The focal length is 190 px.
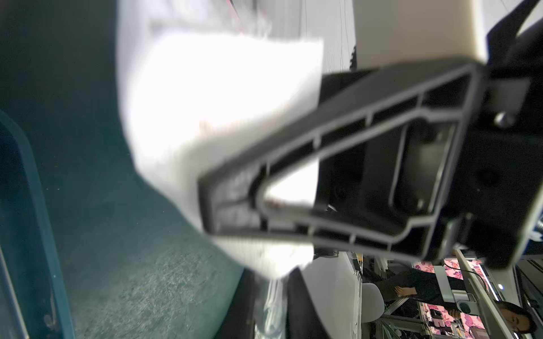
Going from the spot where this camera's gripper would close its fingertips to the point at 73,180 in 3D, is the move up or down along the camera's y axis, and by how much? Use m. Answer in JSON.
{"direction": "up", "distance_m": 0.034}

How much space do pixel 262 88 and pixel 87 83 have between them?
294 mm

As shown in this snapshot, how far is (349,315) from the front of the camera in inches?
26.17

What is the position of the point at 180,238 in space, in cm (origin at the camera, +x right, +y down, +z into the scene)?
(-12.6, 10.1, 27.3)

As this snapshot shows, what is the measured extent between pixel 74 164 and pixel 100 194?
0.125 ft

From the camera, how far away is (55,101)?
20.4 cm

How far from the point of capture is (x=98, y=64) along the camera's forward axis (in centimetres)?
24.4

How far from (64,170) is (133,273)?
0.421ft

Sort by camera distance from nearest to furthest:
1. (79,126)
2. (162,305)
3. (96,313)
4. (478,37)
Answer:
1. (478,37)
2. (96,313)
3. (79,126)
4. (162,305)

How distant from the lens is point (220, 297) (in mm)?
299

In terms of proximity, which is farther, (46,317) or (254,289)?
(46,317)

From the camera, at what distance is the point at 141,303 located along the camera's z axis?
8.67 inches

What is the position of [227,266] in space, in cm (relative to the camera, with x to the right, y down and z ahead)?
(-7.0, 16.4, 32.3)

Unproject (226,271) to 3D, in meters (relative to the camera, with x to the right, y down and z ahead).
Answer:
(-0.071, 0.169, 0.319)

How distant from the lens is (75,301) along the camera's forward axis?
18.1 centimetres

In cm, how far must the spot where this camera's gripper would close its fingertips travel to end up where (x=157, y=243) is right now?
21.6

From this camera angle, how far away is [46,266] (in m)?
0.133

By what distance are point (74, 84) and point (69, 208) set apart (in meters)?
0.134

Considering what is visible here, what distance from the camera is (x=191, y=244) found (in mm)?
283

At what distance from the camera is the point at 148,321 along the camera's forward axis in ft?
0.724

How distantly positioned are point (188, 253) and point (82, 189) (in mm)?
147

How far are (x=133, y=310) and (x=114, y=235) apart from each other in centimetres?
8.1

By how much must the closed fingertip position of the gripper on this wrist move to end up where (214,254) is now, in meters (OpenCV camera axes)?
(-0.088, 0.088, 0.213)

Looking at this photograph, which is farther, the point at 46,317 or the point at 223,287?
the point at 223,287

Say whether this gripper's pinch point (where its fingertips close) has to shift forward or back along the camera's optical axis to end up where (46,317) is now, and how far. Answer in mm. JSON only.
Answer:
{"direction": "forward", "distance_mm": 53}

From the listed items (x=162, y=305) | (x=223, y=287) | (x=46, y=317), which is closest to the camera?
(x=46, y=317)

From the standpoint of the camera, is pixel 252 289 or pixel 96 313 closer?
pixel 252 289
